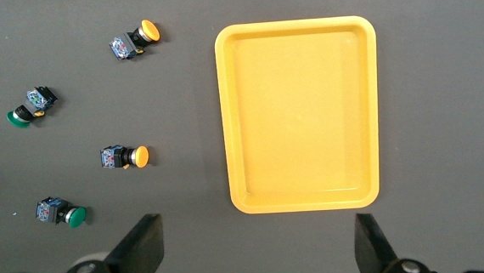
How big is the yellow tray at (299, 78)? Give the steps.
Physical size ≈ 33.1 cm
Opposite edges: (293, 21), (306, 210)
Apparent size = sqrt((306 - 293)^2 + (210 - 21)^2) = 189 px
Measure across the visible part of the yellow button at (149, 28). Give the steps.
Physical size ≈ 4.0 cm
Opposite edges: (143, 20), (158, 40)
Apparent size = sqrt((158 - 143)^2 + (40 - 20)^2) = 25 px
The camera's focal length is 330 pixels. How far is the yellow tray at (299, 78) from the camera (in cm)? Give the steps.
Distance = focal length * physical size / apparent size = 330 * 33.1 / 189 = 57.8 cm
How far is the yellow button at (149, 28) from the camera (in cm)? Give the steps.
Distance = focal length * physical size / apparent size = 330 * 4.0 / 25 = 52.8 cm
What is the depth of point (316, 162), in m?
0.601
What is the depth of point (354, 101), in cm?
58.0
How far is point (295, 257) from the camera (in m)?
0.638
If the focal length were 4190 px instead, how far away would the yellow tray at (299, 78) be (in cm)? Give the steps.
Distance = focal length * physical size / apparent size = 4190 * 33.1 / 189 = 733.8 cm
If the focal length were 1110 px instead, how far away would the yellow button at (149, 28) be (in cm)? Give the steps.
Distance = focal length * physical size / apparent size = 1110 * 4.0 / 25 = 177.6 cm
